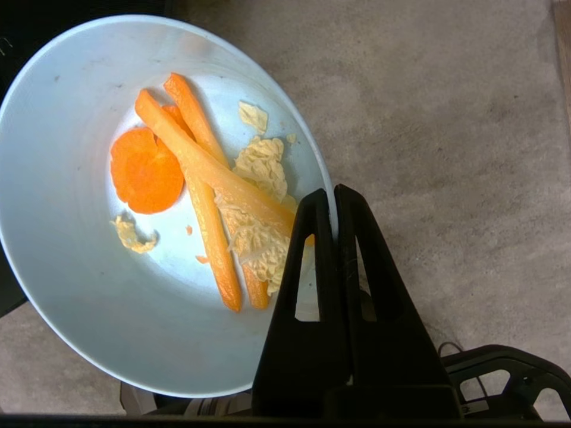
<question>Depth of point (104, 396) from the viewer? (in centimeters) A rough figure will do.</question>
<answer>102 centimeters.</answer>
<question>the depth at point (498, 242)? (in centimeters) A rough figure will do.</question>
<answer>75 centimeters.</answer>
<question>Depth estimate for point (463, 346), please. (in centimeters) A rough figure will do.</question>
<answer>82 centimeters.</answer>
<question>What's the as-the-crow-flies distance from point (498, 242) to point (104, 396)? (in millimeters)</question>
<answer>1021 millimeters.</answer>
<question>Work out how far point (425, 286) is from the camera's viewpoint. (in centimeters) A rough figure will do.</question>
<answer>79 centimeters.</answer>
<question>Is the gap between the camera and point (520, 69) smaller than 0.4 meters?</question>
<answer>No.</answer>
